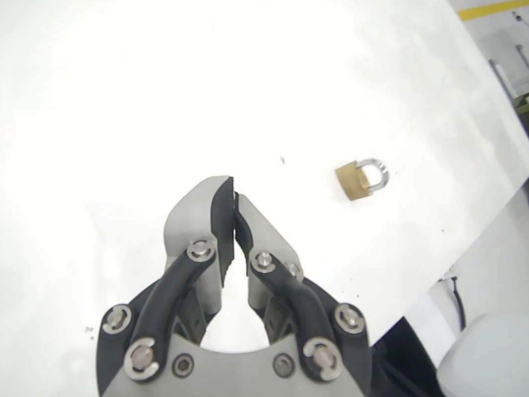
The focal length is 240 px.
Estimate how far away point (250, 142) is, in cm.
27.9
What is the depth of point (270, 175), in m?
0.278
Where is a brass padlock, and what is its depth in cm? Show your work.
Pixel: (351, 177)
Edge pixels: (357, 161), (371, 194)
Size in the image = √((371 - 357)² + (194 - 161)²) = 36 px
True size ≈ 4.1 cm
Distance from the camera = focal length × true size / size in the image = 240 × 4.1 / 36 = 27.3 cm
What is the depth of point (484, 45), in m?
1.656
